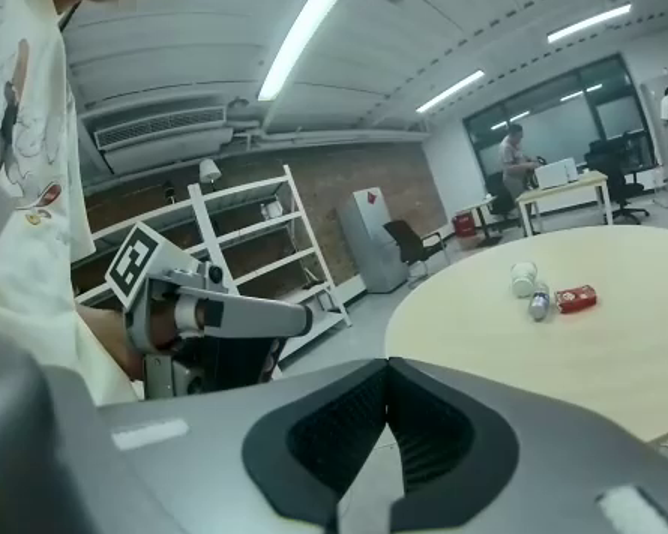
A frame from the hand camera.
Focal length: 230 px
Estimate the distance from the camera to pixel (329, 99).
approx. 2.83 m

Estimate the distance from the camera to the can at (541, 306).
approx. 0.35 m

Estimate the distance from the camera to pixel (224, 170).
approx. 2.86 m

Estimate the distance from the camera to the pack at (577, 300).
approx. 0.31 m

